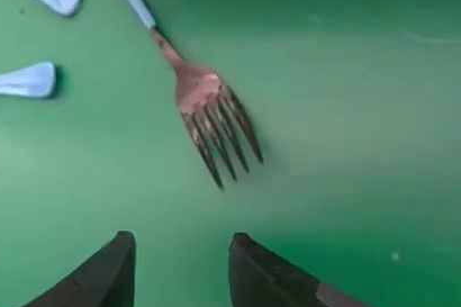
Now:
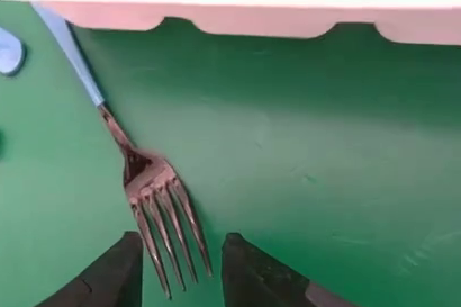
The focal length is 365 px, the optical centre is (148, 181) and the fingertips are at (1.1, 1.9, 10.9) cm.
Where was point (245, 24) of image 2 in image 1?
out of view
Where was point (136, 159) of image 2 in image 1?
[188, 76]
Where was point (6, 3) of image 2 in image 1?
out of view
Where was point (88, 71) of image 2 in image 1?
out of view
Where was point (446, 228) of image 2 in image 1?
out of view
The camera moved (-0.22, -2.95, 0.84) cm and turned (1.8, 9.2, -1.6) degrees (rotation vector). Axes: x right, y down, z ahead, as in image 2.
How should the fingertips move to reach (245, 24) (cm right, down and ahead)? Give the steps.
Same point in image 1: out of view, so can't triangulate
Estimated depth ~ 10.7 cm
Right of the camera = (x - centre x) * depth / focal length = (245 - 148) * 10.7 / 365 = 2.8 cm
Down from the camera = (y - centre y) * depth / focal length = (24 - 181) * 10.7 / 365 = -4.6 cm
Offset = (right, down, depth) - fingertips = (2.8, -4.6, 10.7) - (1.1, 1.9, 10.9) = (1.7, -6.5, -0.2) cm
If I closed now, would that point be between the fingertips? no
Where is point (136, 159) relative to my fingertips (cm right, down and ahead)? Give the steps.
Same point in image 1: (188, 76)
Lens distortion: small
Corrected for the turn = (188, 76) rotated by (-1.8, -9.2, 1.6) degrees = (132, 89)
Disparity in y = 89 - 159 = -70 px
Pixels from centre = 89 - 181 = -92 px
Depth = (focal length * move down - pixels from centre * move ahead) / disparity = (365 * (-2.95) - (-92) * 0.84) / (-70) = (-1076.75 - (-77.28)) / (-70) = -999.47 / (-70) = 14.3 cm
Right of the camera = (x - centre x) * depth / focal length = (136 - 148) * 14.3 / 365 = -0.5 cm
Down from the camera = (y - centre y) * depth / focal length = (159 - 181) * 14.3 / 365 = -0.9 cm
Offset = (right, down, depth) - fingertips = (-0.5, -0.9, 14.3) - (1.1, 1.9, 10.9) = (-1.6, -2.8, 3.4) cm
If I closed now, would that point be between the fingertips? no
